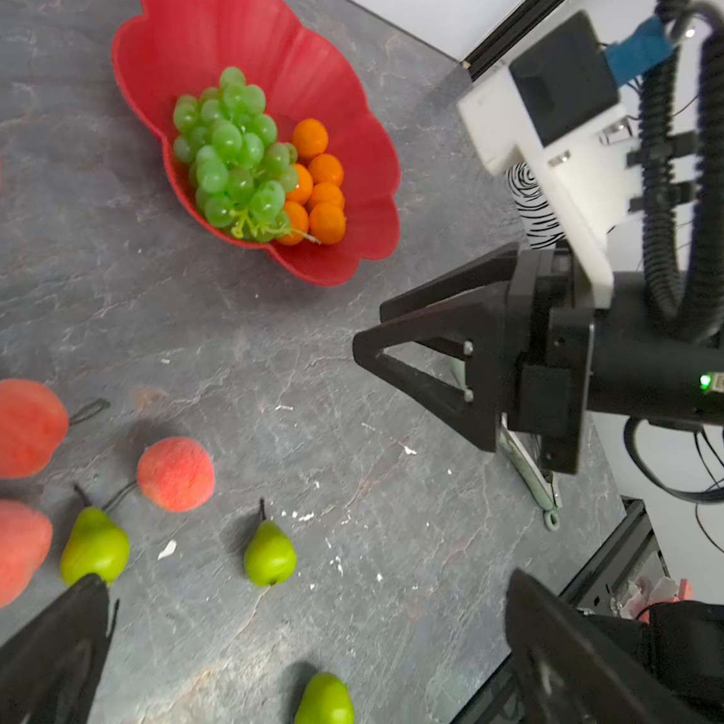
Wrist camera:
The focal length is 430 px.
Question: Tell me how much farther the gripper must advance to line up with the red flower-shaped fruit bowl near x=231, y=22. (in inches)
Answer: 14.5 inches.

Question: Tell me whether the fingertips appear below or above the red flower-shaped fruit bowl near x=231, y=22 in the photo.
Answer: Below.

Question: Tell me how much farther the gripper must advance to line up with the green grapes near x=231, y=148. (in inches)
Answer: 8.8 inches.

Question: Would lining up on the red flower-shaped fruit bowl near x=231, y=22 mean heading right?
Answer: No.

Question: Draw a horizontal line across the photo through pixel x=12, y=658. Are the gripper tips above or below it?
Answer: Above.

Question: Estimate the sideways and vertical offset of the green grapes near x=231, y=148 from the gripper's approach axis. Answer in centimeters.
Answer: 4.3 centimeters to the left, then 7.3 centimeters up.

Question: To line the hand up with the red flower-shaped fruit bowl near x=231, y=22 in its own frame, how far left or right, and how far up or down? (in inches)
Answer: 2.3 inches to the left, then 6.1 inches up.

